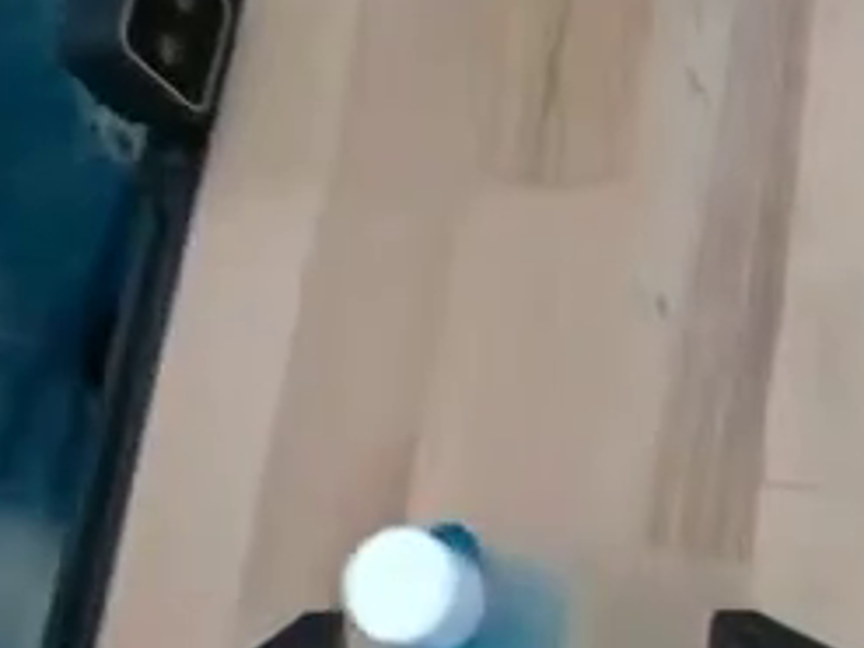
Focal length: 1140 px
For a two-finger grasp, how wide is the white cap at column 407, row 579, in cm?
2.8 cm.
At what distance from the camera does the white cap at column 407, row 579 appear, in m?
0.221 m.
